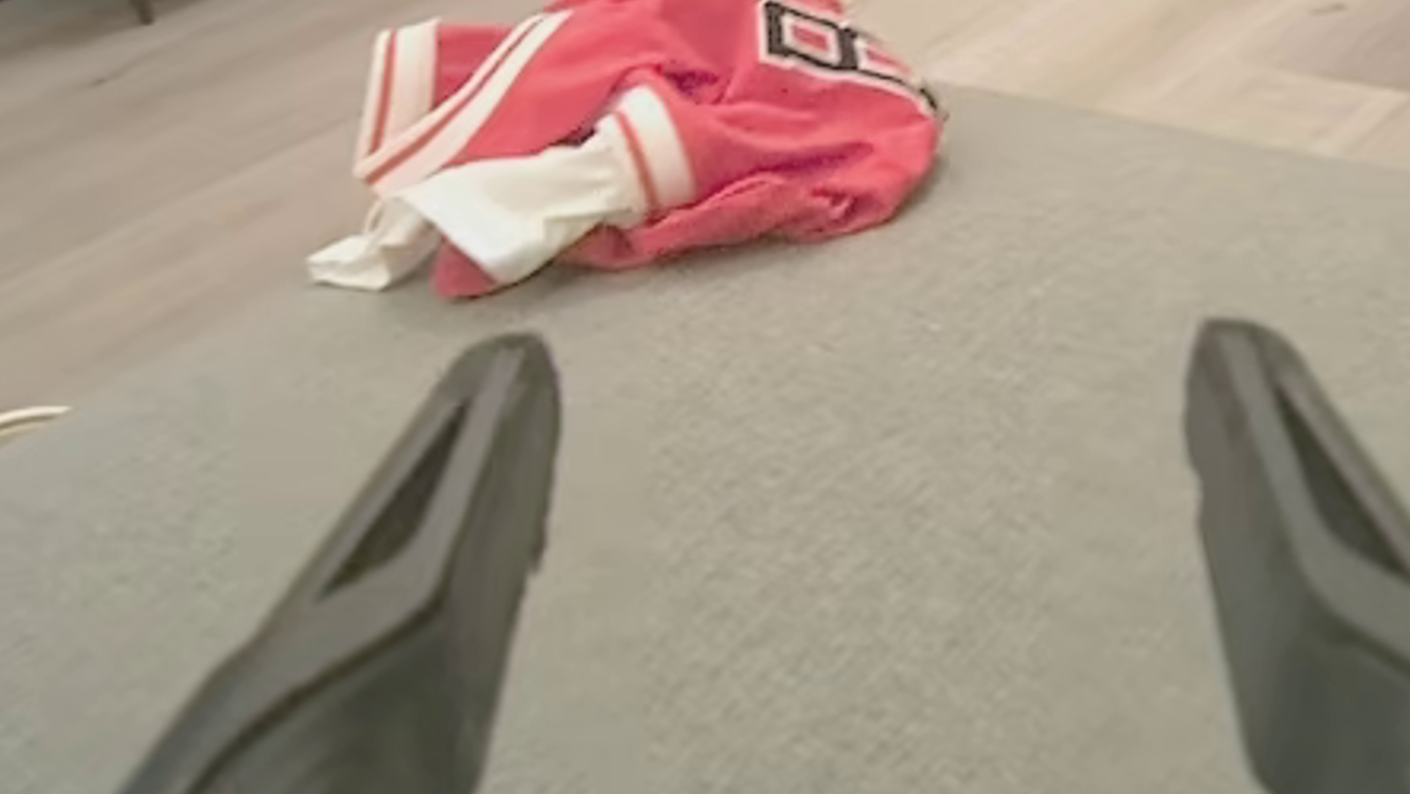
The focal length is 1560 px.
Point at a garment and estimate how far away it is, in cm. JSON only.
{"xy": [658, 122], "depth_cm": 44.6}
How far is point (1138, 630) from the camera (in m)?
0.28
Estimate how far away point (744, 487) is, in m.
0.34
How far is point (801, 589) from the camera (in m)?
0.31
